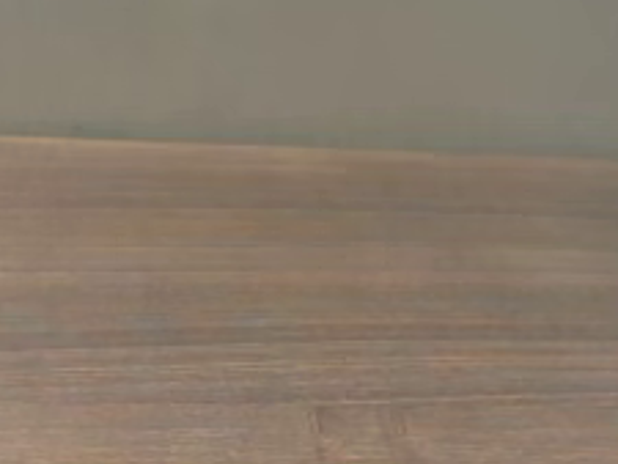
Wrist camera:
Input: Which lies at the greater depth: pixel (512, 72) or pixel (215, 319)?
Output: Pixel (512, 72)
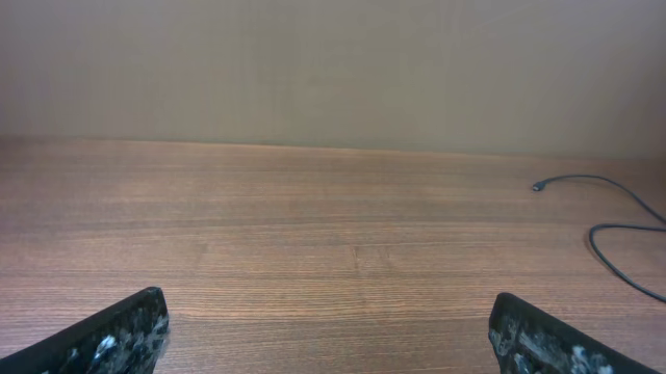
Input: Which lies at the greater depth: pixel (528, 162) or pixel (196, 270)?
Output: Pixel (528, 162)
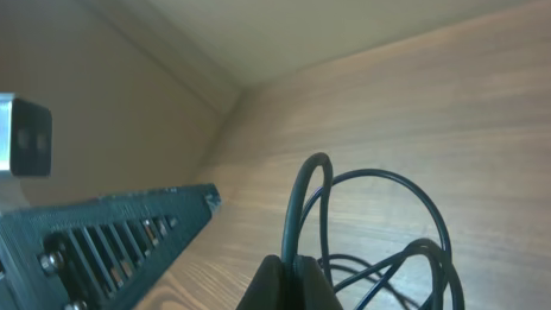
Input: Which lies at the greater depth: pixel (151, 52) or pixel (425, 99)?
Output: Pixel (151, 52)
